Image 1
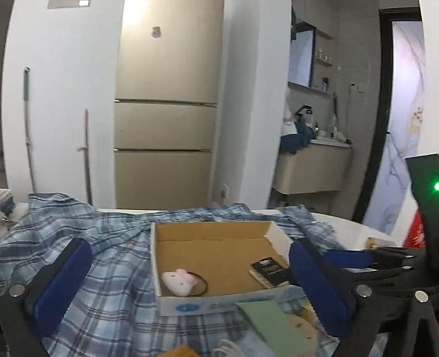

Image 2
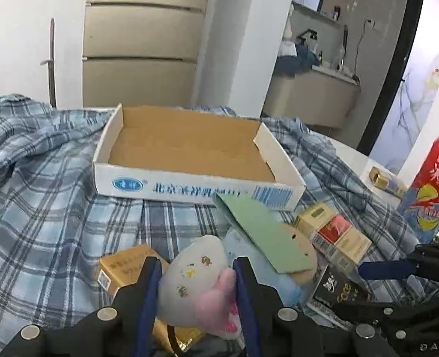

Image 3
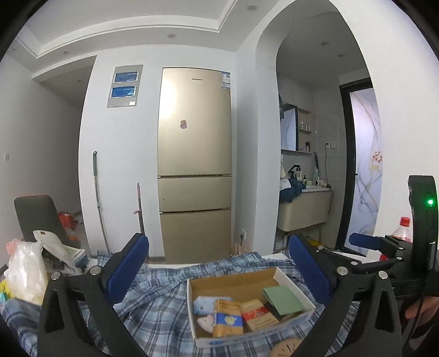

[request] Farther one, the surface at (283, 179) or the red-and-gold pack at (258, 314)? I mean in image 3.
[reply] The surface at (283, 179).
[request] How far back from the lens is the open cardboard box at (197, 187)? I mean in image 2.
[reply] 10.8 inches.
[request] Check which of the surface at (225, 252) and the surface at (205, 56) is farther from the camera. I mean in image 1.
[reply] The surface at (205, 56).
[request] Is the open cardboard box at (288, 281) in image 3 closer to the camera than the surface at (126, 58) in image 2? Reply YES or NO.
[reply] YES.
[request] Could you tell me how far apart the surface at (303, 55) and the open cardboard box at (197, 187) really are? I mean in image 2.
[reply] 56.5 inches.
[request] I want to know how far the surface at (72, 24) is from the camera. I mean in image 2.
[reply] 45.8 inches.
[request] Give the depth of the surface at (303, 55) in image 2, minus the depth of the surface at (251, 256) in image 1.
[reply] 38.0 inches.
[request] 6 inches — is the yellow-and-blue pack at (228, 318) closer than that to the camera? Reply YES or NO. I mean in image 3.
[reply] NO.
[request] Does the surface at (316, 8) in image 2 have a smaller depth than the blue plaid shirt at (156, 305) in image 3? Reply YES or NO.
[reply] NO.
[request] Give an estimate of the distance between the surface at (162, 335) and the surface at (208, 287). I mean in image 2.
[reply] 2.8 inches.
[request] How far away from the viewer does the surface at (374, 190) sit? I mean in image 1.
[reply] 71.4 inches.
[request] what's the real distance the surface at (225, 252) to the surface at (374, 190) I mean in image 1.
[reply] 77.5 inches.
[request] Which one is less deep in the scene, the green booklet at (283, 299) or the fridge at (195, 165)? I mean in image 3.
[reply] The green booklet.
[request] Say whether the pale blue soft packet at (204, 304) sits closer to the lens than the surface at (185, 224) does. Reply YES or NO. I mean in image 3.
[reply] YES.
